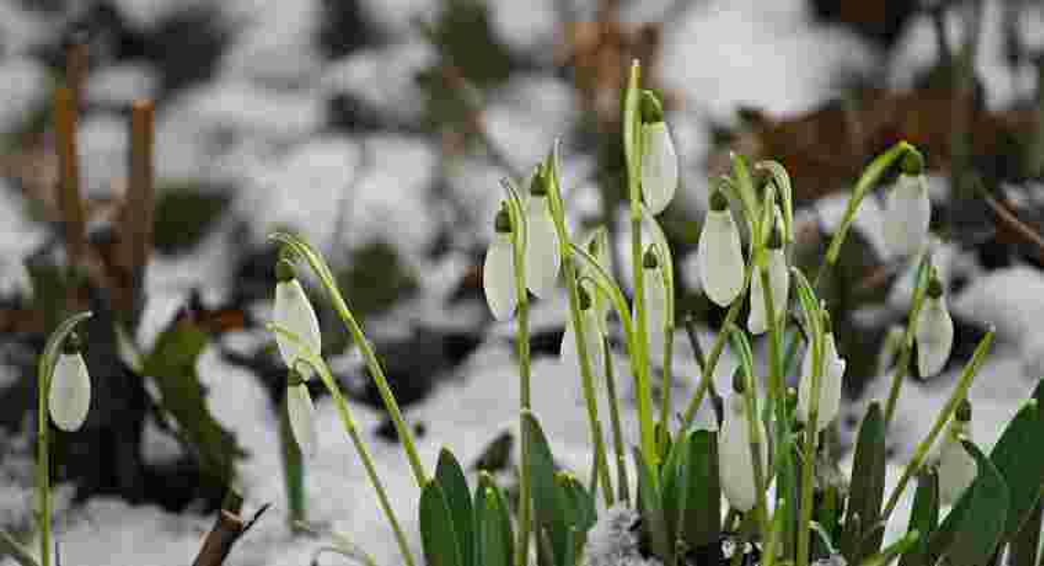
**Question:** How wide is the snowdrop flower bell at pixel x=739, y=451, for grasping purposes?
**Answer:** 0.008 m.

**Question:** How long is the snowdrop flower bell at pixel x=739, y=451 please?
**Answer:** 0.023 m.

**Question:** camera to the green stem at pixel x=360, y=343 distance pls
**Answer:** 0.357 m.

